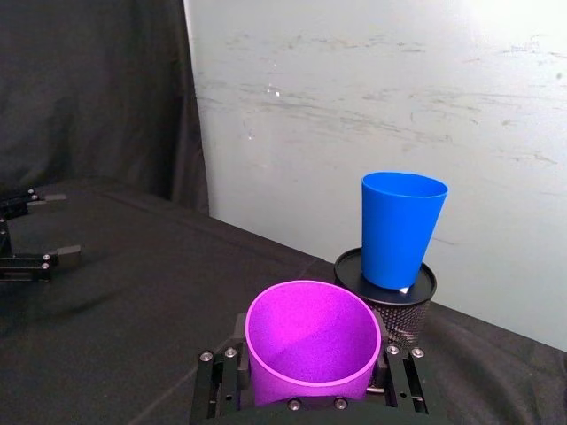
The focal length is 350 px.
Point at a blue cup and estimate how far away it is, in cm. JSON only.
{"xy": [402, 203], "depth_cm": 24.1}
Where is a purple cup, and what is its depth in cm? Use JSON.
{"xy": [312, 332], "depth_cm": 16.6}
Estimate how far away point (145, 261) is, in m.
0.477
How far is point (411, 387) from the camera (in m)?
0.131
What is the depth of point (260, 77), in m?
0.806
